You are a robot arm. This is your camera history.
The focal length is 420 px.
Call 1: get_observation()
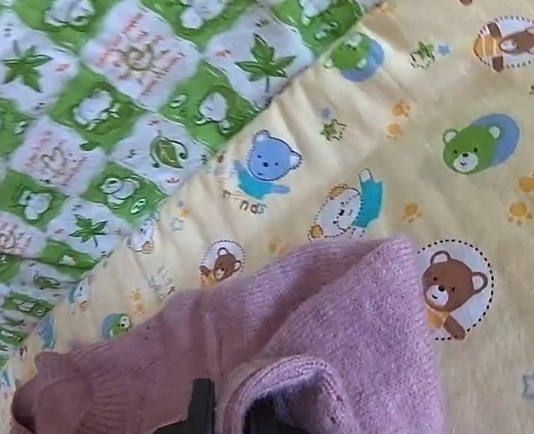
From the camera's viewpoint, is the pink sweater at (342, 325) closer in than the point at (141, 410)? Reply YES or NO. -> YES
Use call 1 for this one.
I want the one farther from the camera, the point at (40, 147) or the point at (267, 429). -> The point at (40, 147)
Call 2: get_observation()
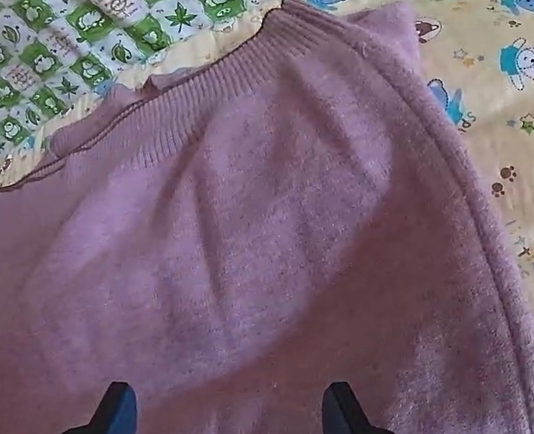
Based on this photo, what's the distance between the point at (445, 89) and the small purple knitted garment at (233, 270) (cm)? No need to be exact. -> 15 centimeters
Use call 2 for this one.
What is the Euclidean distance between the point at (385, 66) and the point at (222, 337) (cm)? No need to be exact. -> 16 centimeters
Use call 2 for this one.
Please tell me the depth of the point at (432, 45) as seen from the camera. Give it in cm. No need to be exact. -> 23 centimeters
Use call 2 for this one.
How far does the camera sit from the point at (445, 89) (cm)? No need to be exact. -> 21 centimeters
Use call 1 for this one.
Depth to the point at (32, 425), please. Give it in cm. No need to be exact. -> 27 centimeters
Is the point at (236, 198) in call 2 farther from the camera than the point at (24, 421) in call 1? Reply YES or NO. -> NO
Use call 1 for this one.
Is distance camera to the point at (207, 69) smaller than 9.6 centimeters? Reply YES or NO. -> NO
